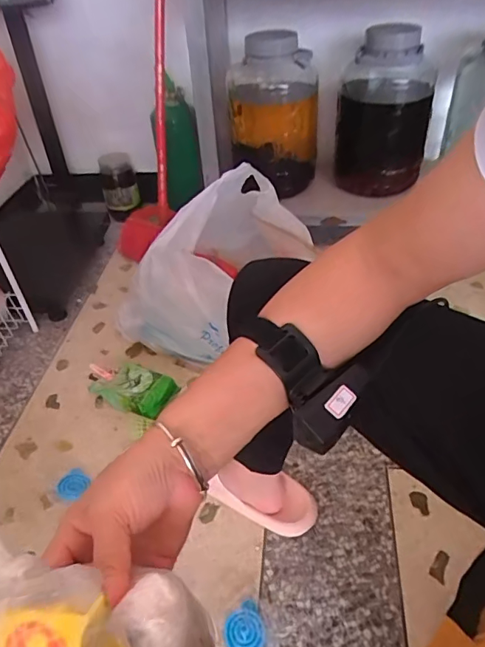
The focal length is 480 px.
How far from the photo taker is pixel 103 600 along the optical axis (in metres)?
0.216

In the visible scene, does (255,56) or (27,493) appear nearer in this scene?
(27,493)

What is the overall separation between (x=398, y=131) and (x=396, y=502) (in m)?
0.871

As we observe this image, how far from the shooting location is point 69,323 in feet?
3.825

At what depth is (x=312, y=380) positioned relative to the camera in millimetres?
361

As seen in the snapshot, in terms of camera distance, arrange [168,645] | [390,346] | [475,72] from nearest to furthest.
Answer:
[168,645] → [390,346] → [475,72]

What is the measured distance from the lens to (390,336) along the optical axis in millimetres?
403

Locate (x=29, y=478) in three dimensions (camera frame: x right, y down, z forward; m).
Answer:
(-0.373, 0.272, 0.834)

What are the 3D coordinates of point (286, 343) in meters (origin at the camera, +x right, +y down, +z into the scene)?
(0.032, 0.014, 0.352)

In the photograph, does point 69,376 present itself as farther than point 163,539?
Yes

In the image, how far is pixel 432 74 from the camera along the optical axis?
3.758ft

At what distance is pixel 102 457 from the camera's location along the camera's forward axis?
2.847 ft

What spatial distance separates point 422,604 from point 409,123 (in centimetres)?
102.6

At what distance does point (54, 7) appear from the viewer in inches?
41.79

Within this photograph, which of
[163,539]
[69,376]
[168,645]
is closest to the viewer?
[168,645]

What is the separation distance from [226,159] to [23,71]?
0.595m

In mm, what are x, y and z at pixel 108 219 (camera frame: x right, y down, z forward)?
(-408, -317, 1461)

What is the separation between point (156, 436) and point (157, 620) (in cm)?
11.3

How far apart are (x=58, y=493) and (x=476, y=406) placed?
65.7 cm

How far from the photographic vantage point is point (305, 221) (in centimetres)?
127.8

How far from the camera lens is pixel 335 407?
34.4 centimetres

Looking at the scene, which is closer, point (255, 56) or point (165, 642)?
point (165, 642)

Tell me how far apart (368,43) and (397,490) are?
1.001 metres
